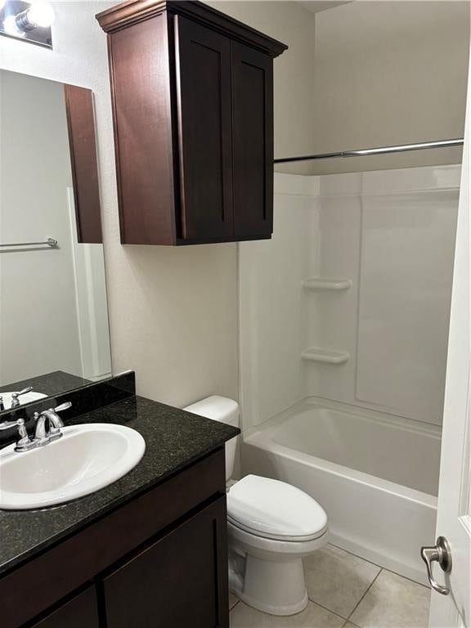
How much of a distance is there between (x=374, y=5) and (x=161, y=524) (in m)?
2.74

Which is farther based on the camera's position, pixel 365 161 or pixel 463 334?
pixel 365 161

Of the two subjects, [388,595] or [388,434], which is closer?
[388,595]

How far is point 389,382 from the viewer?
2.78 m

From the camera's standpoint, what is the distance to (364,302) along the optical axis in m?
2.80

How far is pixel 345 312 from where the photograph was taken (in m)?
2.89

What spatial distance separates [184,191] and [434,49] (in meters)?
1.76

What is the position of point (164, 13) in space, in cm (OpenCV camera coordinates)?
(-22, -93, 148)

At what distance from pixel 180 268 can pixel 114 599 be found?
125 centimetres

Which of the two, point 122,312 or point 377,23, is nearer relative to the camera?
point 122,312

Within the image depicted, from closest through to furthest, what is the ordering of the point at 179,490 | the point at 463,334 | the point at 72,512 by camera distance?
the point at 463,334 < the point at 72,512 < the point at 179,490

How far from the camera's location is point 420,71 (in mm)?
2531

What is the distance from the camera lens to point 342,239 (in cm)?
283

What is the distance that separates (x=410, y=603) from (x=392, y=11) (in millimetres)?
2844

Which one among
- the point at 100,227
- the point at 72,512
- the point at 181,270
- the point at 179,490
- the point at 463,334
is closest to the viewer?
the point at 463,334

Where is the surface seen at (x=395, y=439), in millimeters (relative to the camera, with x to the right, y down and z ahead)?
(907, 712, 2715)

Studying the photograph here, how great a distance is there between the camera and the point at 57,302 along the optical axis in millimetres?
1632

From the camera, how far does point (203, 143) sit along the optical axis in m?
1.65

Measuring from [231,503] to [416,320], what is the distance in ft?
4.72

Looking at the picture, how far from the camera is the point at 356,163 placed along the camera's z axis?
280cm

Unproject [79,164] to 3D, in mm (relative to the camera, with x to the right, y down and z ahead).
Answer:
(-530, -508, 1628)

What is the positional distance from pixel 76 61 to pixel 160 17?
32 centimetres

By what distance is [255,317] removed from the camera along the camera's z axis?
251cm
